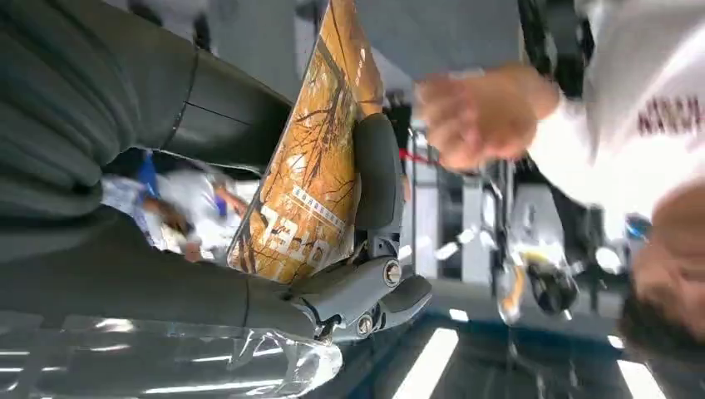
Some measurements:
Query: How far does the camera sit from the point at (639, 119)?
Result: Approximately 656 mm.
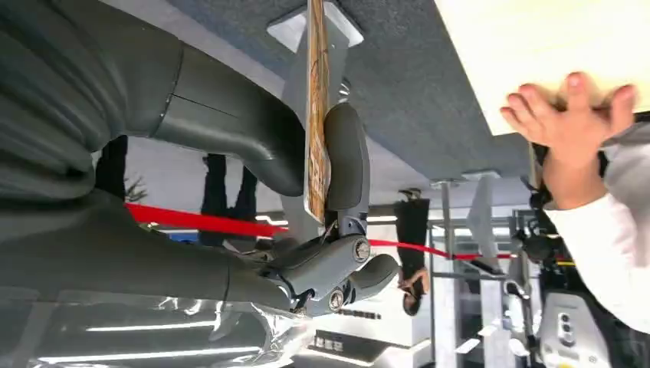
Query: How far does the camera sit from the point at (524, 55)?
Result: Approximately 341 mm.
